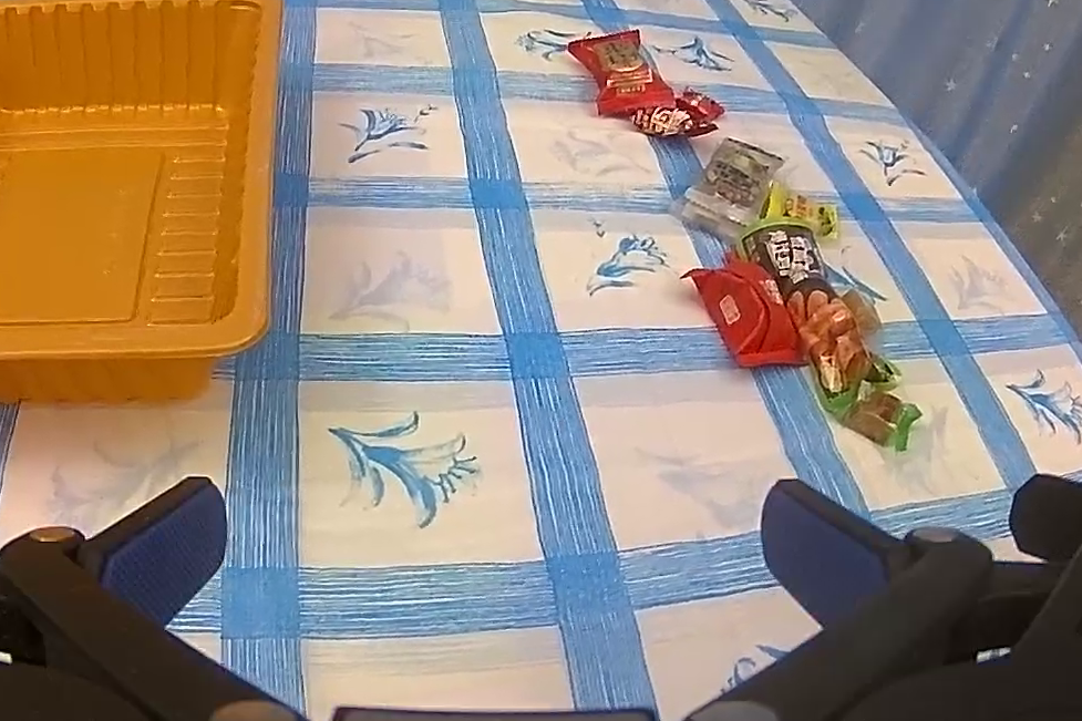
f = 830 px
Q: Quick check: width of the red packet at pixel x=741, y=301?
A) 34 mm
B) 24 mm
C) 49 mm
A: A
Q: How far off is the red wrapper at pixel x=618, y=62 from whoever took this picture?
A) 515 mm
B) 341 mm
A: A
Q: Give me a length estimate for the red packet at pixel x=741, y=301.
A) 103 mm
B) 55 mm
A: B
